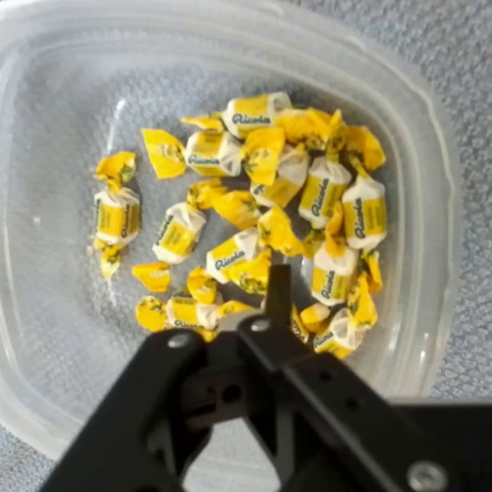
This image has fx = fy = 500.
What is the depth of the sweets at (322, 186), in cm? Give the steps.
Physical span ≈ 2.4 cm
Opposite edges: (305, 218), (337, 160)
Span in the image = √((337 − 305)² + (218 − 160)²) = 66 px
Depth = focal length × physical span / span in the image = 500 × 2.4 / 66 = 18.2 cm
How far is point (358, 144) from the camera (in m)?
0.177
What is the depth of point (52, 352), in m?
0.244
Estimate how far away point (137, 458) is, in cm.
8.0
